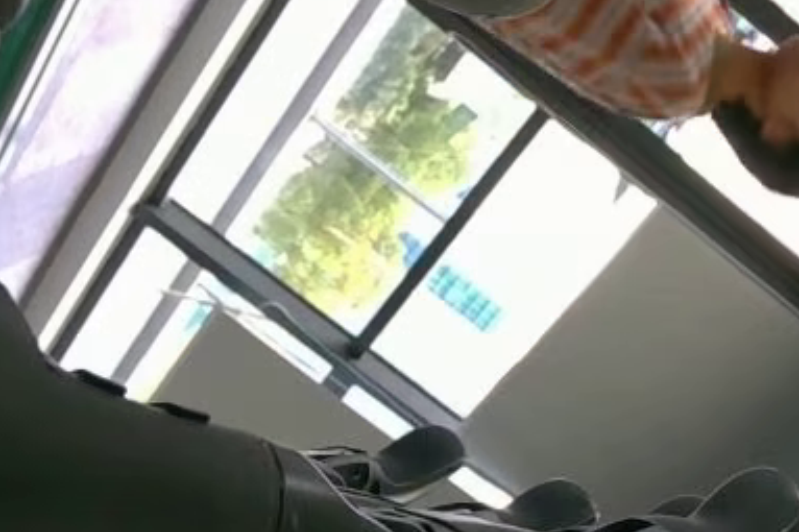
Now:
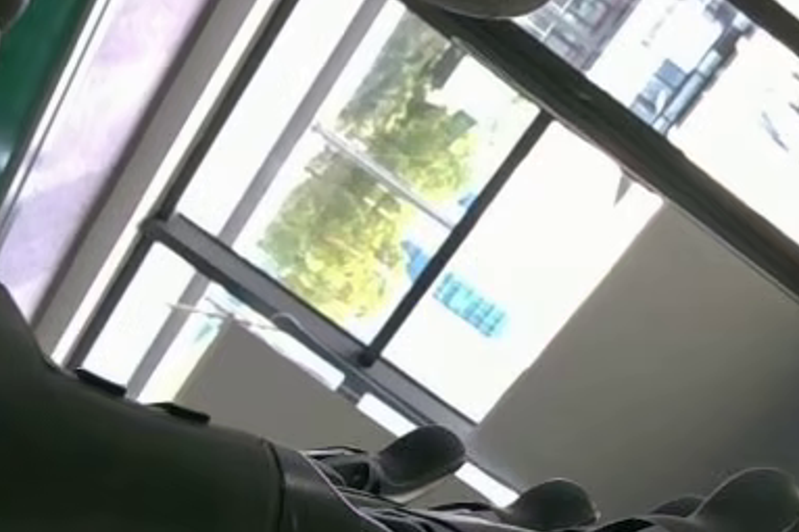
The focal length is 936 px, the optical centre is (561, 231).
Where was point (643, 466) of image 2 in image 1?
[629, 466]
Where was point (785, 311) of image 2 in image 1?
[776, 317]
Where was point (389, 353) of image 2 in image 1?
[378, 345]
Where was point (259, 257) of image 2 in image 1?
[253, 245]
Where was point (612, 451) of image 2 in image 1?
[599, 451]
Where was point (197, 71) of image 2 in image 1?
[194, 57]
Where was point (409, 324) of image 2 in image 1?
[401, 316]
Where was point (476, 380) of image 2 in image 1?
[463, 375]
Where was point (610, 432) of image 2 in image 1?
[597, 432]
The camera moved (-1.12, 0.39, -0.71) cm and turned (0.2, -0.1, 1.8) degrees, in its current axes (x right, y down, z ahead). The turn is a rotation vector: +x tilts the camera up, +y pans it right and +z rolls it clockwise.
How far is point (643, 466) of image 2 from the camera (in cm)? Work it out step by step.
Match in image 1: (629, 466)
Lens distortion: small
Without the rotation = (629, 466) rotated by (-0.2, 0.1, -1.8) degrees = (638, 467)
Disparity in x = 638 - 643 = -5 px, too small to triangulate
Estimated depth ≈ 262.7 cm
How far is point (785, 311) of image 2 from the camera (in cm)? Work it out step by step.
Match in image 1: (776, 317)
Lens distortion: small
Without the rotation = (776, 317) rotated by (-0.2, 0.1, -1.8) degrees = (780, 314)
Disparity in x = 780 - 785 = -5 px, too small to triangulate
Estimated depth ≈ 246.1 cm
